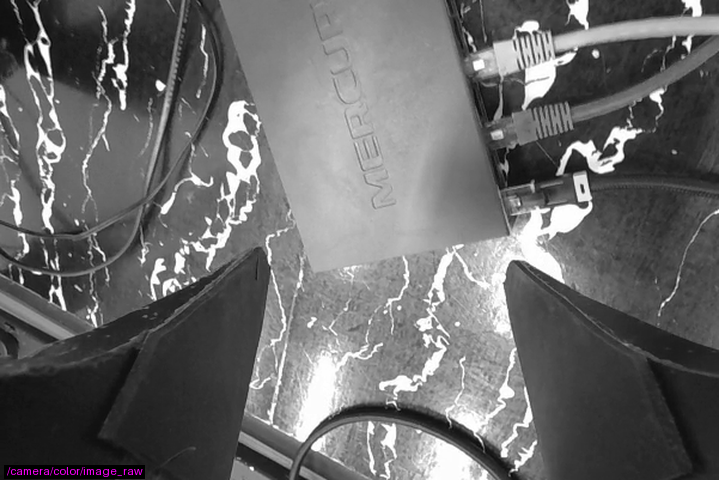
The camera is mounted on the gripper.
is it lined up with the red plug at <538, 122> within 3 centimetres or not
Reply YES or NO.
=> NO
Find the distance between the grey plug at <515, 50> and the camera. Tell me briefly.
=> The camera is 18.3 centimetres from the grey plug at <515, 50>.
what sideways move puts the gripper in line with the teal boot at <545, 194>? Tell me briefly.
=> Probably 6.6 centimetres right.
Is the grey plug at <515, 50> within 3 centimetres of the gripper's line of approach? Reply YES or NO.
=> NO
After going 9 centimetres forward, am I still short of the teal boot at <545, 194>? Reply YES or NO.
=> NO
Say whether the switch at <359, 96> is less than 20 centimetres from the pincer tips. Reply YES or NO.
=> YES
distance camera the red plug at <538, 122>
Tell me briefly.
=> It's 18.6 centimetres away.
